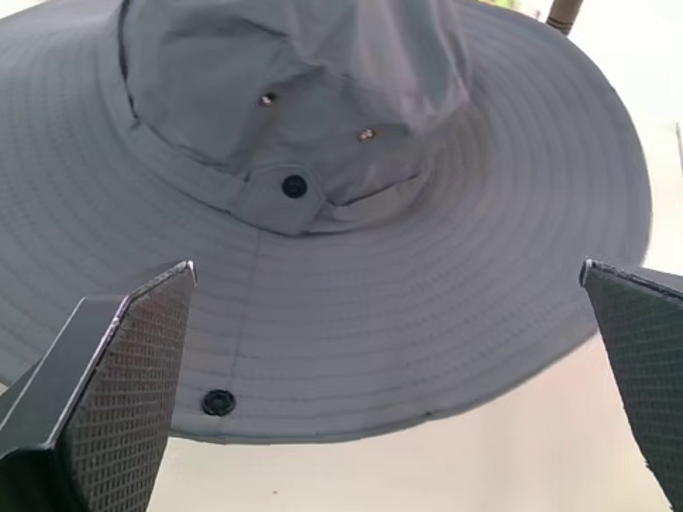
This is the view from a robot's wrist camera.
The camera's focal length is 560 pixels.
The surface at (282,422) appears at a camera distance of 13.8 cm.
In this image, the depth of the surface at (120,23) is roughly 17.7 cm.
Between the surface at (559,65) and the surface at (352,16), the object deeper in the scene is the surface at (559,65).
